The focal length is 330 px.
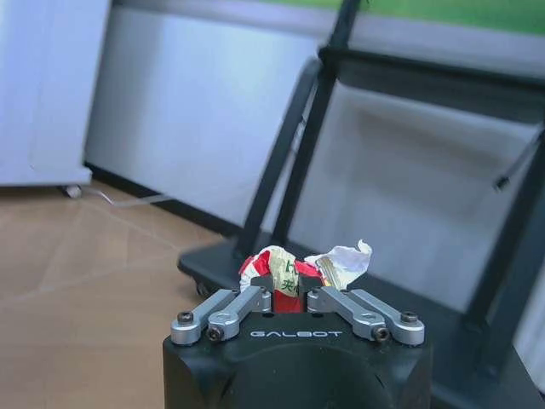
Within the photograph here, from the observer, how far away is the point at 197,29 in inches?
45.44

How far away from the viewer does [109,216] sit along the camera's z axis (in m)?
1.04

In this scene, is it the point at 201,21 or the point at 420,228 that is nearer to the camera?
the point at 420,228

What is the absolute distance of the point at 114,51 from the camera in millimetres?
1311

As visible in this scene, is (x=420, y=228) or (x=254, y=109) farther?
(x=254, y=109)

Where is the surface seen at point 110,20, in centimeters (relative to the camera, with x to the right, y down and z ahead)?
(-62.2, -74.0, 130.1)

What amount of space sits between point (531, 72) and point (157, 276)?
39.81 inches

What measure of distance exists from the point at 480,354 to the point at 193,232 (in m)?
0.85

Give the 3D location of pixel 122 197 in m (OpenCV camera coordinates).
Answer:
(-0.557, -0.040, 1.269)

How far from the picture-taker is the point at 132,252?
0.85m

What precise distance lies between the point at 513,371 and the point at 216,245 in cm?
65.5

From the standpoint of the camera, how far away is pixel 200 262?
2.305ft

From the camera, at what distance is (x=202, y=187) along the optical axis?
119.8 centimetres

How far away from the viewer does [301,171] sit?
36.20 inches

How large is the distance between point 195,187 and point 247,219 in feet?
1.61

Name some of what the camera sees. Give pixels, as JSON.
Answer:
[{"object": "crumpled red-and-white wrapper", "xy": [300, 269]}]

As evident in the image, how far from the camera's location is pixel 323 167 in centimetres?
102.0

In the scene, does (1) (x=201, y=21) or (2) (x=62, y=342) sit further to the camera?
(1) (x=201, y=21)
